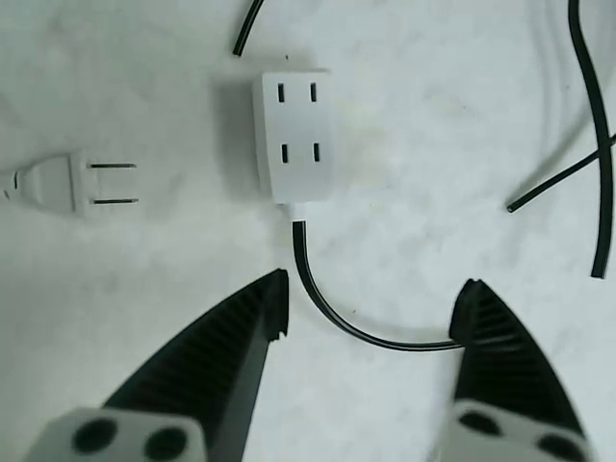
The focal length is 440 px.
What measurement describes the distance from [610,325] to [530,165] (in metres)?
0.10

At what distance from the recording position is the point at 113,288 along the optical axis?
0.17 metres

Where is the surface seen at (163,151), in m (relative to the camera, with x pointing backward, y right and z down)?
(-0.171, -0.055, -0.029)

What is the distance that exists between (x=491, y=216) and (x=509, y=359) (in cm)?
12.4

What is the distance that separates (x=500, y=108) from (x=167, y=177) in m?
0.15

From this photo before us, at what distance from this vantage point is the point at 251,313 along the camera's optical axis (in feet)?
0.37

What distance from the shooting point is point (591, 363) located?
0.728ft

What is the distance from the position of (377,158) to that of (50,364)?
0.15 m

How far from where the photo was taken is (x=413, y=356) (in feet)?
0.65

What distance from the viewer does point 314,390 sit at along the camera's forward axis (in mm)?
189

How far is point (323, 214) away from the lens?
7.35 inches

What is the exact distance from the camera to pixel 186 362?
9.5cm

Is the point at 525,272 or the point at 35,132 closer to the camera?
the point at 35,132

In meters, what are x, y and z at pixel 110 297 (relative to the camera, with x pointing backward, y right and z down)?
(-0.169, -0.074, 0.028)

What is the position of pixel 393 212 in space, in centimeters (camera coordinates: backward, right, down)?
(-19.4, 4.0, -0.6)

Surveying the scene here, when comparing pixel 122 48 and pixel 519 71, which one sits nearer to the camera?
pixel 122 48

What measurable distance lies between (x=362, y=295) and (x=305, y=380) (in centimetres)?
4.4

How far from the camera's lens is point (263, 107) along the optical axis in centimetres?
15.9

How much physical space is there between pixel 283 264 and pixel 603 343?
0.566ft

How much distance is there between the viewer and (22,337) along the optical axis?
0.16 meters

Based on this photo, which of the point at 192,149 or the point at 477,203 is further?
the point at 477,203
